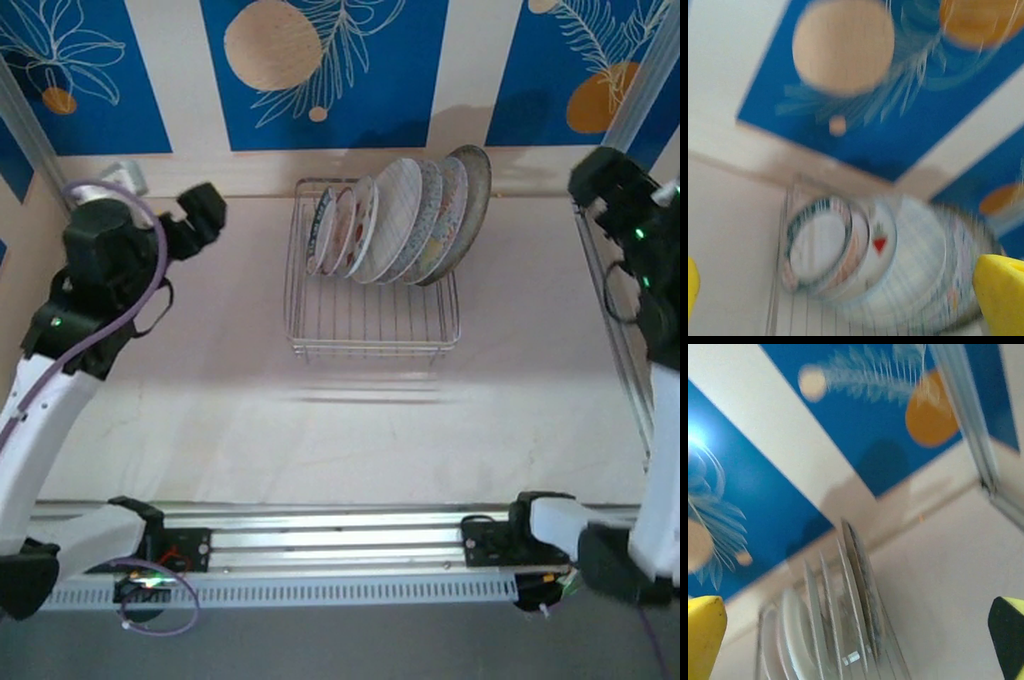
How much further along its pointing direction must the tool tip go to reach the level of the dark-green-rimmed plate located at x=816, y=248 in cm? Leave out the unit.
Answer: 30.8
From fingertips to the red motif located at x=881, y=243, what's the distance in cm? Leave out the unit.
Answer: 40.3
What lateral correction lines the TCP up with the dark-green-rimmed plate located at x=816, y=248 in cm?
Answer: 2.9 to the left
